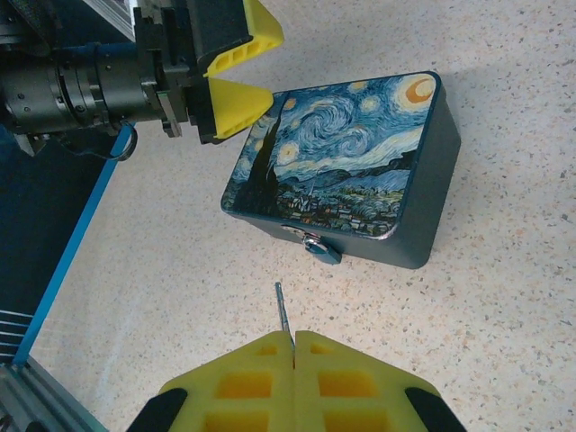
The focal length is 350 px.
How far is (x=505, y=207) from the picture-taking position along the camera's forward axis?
0.253 m

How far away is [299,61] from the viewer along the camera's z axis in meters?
0.474

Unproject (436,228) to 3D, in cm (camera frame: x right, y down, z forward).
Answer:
(11.4, 0.7, 27.1)

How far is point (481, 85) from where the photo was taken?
0.301m

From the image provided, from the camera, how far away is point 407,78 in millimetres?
255

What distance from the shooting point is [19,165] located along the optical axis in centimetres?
64.9

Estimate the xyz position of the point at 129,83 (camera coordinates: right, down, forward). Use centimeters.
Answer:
(-11.1, -9.4, 24.2)

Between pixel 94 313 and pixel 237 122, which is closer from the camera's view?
pixel 237 122

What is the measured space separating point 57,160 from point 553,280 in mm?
805

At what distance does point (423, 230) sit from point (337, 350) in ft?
0.625

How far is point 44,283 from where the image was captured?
2.256ft

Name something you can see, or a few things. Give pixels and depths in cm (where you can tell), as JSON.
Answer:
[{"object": "padlock", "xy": [321, 247], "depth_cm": 29.5}, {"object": "swirl-painted tin", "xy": [342, 162], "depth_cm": 25.9}, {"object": "key", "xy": [283, 309]}]

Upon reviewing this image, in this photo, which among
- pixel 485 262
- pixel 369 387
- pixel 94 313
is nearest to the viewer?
pixel 369 387

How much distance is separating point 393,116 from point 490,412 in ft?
0.655

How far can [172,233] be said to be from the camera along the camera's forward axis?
0.488 metres

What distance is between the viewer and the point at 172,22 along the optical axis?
22.1 cm

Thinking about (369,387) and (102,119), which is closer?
(369,387)

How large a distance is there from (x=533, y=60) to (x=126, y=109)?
32.1cm
